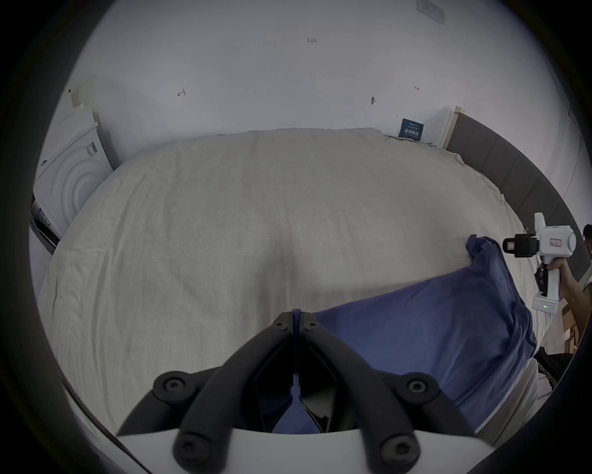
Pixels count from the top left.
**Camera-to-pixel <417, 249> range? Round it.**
0.28 meters from the camera.

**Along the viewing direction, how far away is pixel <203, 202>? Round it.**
Depth: 0.34 meters.

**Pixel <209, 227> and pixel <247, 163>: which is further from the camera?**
Pixel <247, 163> is the farther one.

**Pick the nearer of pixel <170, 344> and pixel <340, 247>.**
Pretty sure it's pixel <170, 344>.

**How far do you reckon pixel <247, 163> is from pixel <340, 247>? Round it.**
My estimate is 0.36 meters.

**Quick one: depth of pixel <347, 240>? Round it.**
Roughly 0.29 meters.

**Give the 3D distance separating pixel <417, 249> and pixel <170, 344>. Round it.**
I get 0.43 meters.

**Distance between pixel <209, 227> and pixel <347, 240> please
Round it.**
roughly 0.25 meters

